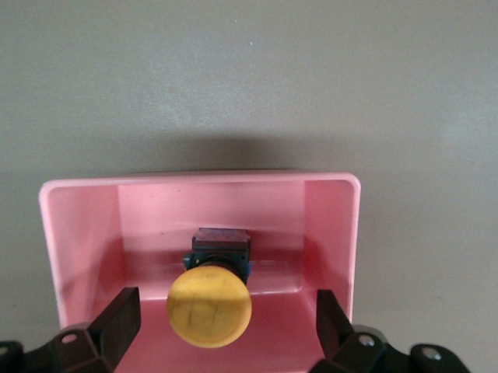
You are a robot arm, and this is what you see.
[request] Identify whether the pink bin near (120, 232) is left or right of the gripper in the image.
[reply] left
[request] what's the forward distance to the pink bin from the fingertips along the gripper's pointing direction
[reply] 4.0 cm
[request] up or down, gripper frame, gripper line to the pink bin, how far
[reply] up 2.5 cm
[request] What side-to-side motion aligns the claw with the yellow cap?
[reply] left 0.7 cm
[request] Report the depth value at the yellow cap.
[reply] 13.2 cm
